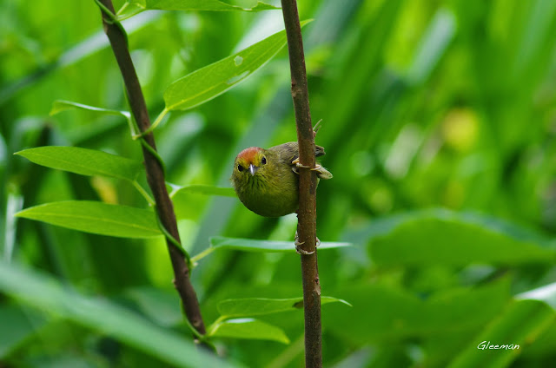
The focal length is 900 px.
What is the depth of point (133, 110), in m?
0.424
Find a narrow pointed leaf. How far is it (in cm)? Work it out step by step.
Pixel: (221, 75)
Endpoints: (166, 106), (308, 21)
Span in the image = sqrt((308 - 166)^2 + (106 - 21)^2) = 165 px
Actual span ≈ 8.1 cm
Distance = focal length * actual span / span in the image = 900 * 8.1 / 165 = 44.2 cm
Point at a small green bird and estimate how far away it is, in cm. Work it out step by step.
Pixel: (271, 178)
Endpoints: (235, 191), (324, 153)
Span in the image = sqrt((324 - 235)^2 + (191 - 153)^2) = 97 px
Actual span ≈ 5.5 cm
Distance = focal length * actual span / span in the image = 900 * 5.5 / 97 = 51.0 cm
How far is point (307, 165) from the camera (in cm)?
42.4
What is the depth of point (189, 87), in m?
0.437
